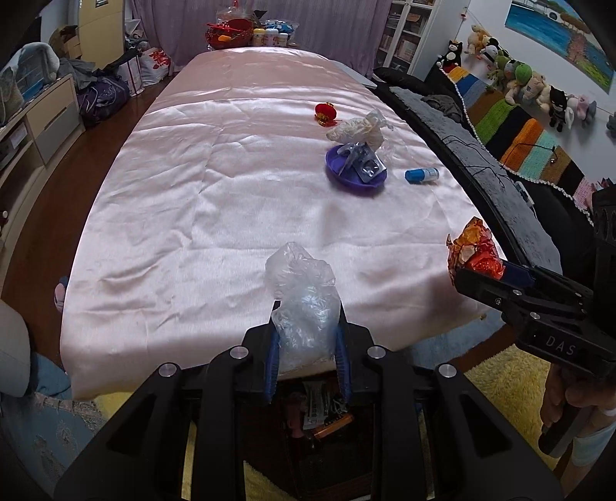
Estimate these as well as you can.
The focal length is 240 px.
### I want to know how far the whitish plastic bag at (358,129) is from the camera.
approximately 26.1 centimeters

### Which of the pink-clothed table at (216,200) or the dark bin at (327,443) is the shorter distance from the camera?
the pink-clothed table

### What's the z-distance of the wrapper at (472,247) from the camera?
approximately 14.4 centimeters

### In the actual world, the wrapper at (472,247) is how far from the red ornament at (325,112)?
approximately 30.4 centimeters

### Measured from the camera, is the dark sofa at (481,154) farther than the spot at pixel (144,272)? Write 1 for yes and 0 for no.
1

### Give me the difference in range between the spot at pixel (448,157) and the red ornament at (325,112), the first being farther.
approximately 58.3 centimeters

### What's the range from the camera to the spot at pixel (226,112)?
approximately 32.0 centimeters

